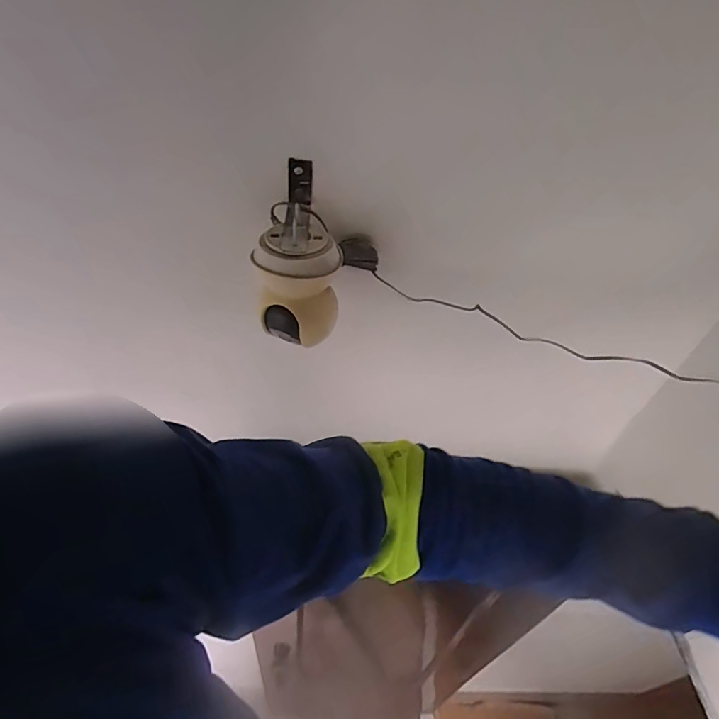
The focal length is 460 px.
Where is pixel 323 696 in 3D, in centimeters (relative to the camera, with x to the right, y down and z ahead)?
(-14.5, 136.7, 188.5)

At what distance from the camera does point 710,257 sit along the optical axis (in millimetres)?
529

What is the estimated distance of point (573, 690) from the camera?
2161 mm

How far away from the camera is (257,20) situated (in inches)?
8.57

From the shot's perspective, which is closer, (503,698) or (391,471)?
(391,471)

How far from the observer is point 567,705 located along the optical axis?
7.076ft

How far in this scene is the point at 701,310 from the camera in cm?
56.9

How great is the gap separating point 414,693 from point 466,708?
699 millimetres

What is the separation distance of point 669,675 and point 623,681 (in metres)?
0.189

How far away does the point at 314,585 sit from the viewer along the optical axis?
27.7 centimetres

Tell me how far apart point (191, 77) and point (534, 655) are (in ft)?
8.935

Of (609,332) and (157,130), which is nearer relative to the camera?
(157,130)

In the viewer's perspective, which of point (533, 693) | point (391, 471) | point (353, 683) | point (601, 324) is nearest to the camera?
point (391, 471)

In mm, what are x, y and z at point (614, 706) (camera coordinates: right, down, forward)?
(1123, 1529, 2048)

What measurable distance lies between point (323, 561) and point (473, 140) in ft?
1.511

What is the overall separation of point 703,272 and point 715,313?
0.068 m

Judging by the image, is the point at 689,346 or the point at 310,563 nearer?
the point at 310,563

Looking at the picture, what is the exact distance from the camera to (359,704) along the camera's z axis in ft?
6.026

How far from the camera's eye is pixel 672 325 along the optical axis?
1.908ft

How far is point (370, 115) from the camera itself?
0.430 m

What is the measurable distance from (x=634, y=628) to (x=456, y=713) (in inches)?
37.65

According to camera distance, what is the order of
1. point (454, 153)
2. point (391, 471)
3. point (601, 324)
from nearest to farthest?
point (391, 471), point (454, 153), point (601, 324)

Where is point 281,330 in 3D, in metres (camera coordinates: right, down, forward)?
(-0.077, -0.029, 0.461)
